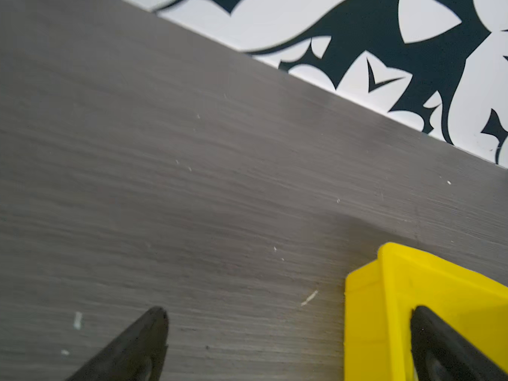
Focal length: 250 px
The axial distance from the jaws to the bin near (373, 315) is 3.1 in.
In this image, the bin near (373, 315) sits on the gripper's right.
